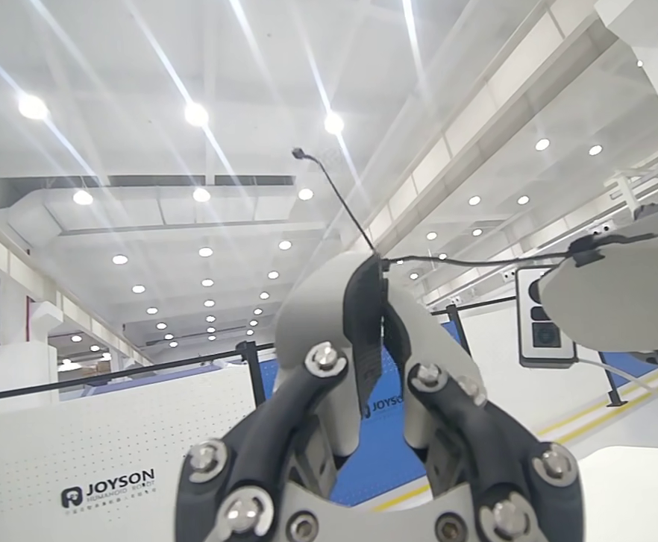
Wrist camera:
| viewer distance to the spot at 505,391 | 2.43 m. |
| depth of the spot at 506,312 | 2.69 m. |
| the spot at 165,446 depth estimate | 1.85 m. |
